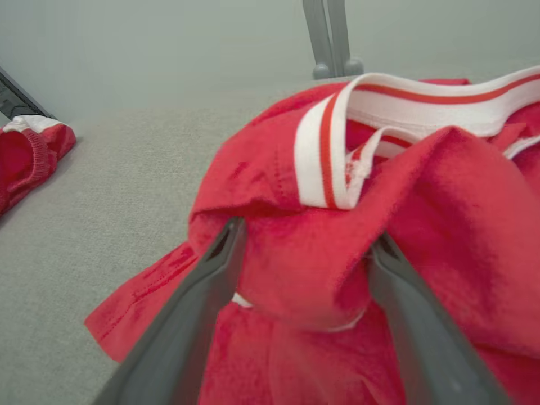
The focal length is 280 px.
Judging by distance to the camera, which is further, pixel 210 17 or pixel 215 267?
pixel 210 17

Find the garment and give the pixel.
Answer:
(495, 224)

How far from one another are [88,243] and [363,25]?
1.891 feet

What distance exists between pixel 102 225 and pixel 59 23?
72.5 cm

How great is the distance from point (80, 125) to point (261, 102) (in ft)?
1.084

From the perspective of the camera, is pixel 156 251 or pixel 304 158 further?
pixel 156 251

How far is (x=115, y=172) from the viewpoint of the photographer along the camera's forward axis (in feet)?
1.099

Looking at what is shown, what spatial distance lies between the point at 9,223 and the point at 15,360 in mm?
194

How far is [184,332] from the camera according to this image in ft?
0.222

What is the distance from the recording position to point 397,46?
20.77 inches

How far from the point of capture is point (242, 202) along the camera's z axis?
0.343 feet

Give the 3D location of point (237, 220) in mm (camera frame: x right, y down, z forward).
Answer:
(-12, 7, 105)

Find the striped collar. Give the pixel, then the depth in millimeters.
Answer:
(321, 152), 93 millimeters

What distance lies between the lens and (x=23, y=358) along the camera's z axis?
0.227 metres

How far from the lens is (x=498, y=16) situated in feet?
1.421

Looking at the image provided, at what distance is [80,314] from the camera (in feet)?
0.751

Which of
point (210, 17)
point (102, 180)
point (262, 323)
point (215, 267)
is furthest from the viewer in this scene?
point (210, 17)

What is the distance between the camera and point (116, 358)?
178 millimetres

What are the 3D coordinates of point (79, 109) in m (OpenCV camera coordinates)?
(-0.629, -0.308, 0.949)
